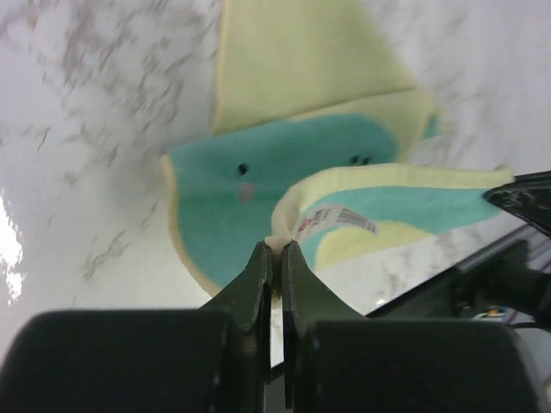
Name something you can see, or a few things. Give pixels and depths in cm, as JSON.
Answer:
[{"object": "marble table", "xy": [5, 249], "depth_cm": 20.6}]

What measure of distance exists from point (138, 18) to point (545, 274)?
0.54m

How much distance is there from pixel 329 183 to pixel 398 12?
25.1cm

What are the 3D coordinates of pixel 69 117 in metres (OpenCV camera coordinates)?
(-0.126, -0.055, 0.212)

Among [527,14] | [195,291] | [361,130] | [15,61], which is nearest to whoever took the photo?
[15,61]

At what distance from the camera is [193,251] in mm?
243

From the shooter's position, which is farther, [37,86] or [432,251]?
[432,251]

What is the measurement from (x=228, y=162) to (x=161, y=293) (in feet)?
0.36

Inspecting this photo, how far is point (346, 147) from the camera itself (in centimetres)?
30.4

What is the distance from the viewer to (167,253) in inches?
10.07

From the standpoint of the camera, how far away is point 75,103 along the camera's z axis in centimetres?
21.2

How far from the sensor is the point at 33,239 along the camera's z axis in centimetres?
21.2

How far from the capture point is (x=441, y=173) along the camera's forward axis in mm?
211

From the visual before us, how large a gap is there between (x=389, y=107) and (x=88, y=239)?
268 millimetres

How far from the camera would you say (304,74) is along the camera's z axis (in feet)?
0.95

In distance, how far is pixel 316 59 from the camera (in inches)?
11.62

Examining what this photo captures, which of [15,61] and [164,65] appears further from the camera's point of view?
[164,65]

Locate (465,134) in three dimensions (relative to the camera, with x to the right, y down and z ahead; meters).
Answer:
(0.237, -0.090, 0.423)
